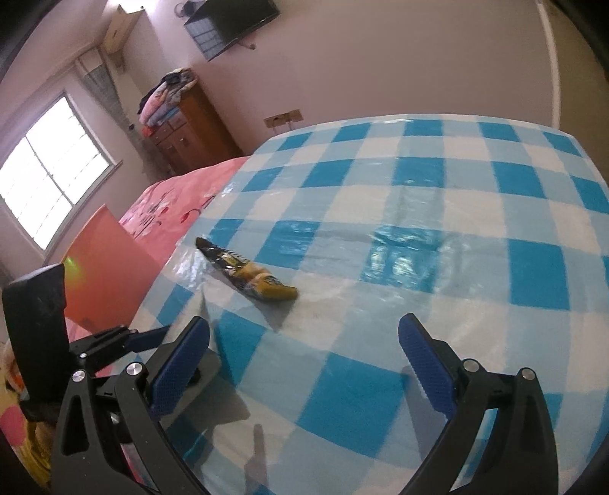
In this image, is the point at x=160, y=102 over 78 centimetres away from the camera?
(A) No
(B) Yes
B
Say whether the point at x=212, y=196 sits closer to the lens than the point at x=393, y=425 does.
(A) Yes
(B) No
B
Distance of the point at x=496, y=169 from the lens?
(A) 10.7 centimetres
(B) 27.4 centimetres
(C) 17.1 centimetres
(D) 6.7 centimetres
C
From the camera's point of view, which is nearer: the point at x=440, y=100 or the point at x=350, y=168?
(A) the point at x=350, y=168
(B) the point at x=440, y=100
A
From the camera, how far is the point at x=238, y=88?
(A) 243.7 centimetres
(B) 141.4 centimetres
B
